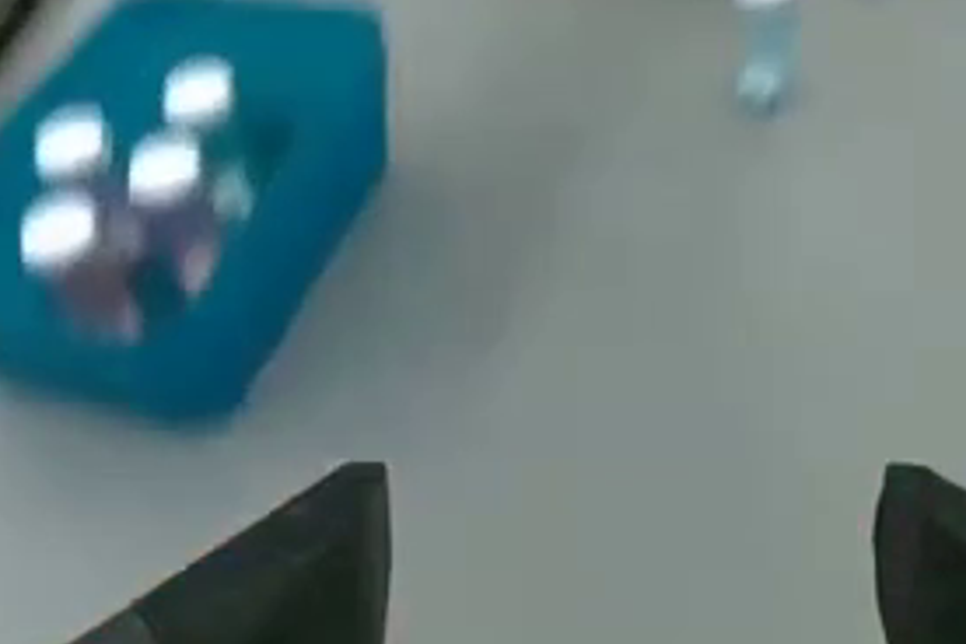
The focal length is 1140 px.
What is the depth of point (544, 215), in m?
0.478
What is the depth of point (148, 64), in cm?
50.1
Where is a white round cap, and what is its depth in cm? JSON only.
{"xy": [57, 218], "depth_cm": 41.1}
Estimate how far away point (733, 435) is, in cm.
40.2
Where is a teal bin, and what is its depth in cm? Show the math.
Location: (299, 43)
Edges: (2, 377), (374, 11)
Size in pixels = sqrt((374 - 2)^2 + (377 - 11)^2) = 522 px
Physical size: about 20.7 cm
Depth = focal length * physical size / size in pixels = 1140 * 20.7 / 522 = 45.2 cm
